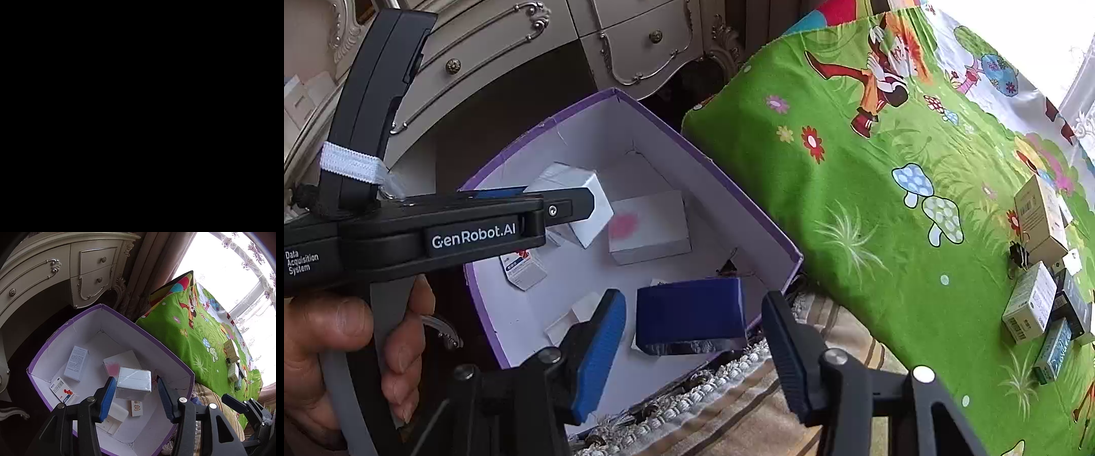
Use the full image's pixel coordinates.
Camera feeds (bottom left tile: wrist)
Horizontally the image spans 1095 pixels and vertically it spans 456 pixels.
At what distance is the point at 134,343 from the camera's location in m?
0.284

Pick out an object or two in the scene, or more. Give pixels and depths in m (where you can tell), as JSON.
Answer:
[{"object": "bright curtained window", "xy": [233, 266]}, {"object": "pink-marked white box", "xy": [121, 363], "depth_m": 0.273}, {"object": "green cartoon sheet", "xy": [189, 344], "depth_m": 0.277}, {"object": "ornate cream dresser", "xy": [51, 271]}, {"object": "purple storage box", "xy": [172, 360], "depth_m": 0.243}, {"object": "printed medicine carton", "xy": [76, 363], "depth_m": 0.233}]

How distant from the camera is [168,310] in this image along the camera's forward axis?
0.832 feet

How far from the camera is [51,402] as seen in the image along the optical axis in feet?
0.449

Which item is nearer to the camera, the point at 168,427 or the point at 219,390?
the point at 168,427

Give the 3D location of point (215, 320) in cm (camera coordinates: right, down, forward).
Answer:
(46.2, -17.9, 47.4)

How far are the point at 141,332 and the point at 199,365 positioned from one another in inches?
7.20

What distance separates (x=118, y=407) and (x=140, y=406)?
6.1 centimetres

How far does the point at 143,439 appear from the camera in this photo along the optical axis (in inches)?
7.81

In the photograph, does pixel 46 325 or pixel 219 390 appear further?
pixel 46 325

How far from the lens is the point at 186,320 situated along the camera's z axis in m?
0.315

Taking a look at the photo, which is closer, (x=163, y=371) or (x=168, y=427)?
(x=168, y=427)

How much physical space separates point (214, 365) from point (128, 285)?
0.637m

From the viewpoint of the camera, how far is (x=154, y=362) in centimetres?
29.4

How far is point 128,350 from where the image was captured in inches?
11.56

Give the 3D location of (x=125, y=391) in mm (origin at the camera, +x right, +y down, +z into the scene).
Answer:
(-11, 40, 101)

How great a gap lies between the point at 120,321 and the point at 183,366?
0.187 m

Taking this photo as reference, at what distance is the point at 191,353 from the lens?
26.2cm
